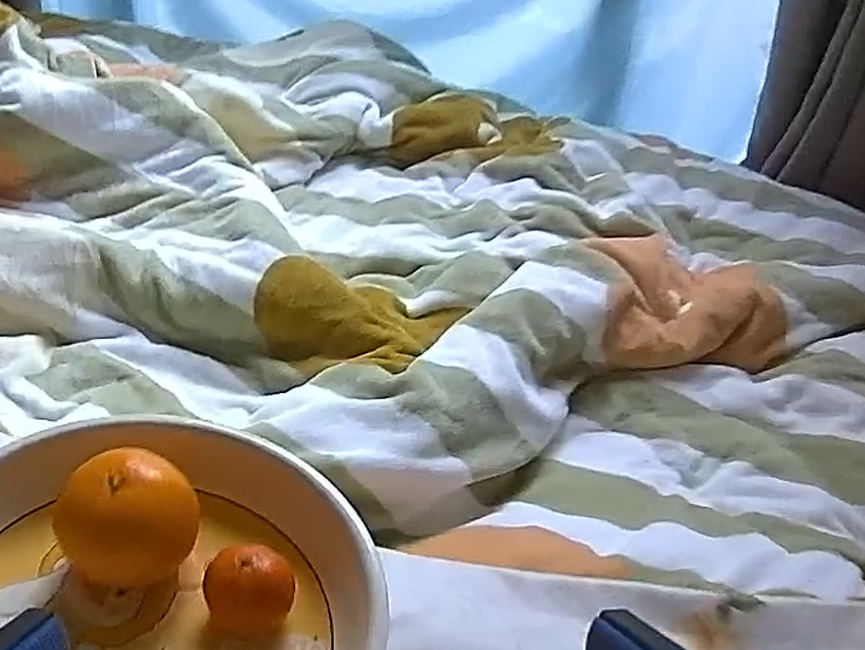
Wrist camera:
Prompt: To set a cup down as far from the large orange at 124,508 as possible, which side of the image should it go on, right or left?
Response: Right.

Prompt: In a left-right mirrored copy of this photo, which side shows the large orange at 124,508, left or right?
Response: Right.

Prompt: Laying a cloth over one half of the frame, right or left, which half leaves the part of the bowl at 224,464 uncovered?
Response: Right.

